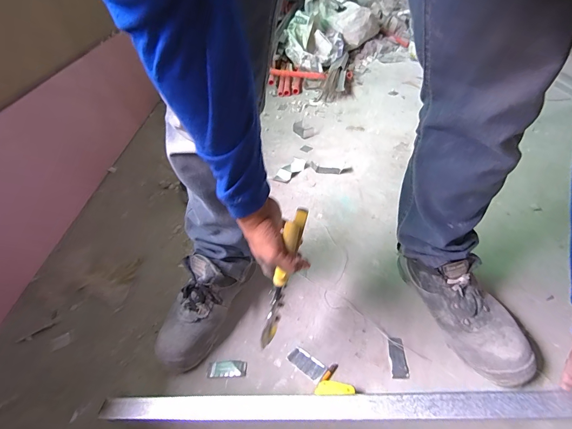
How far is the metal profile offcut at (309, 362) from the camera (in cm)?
59.5
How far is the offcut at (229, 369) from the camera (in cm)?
59.7
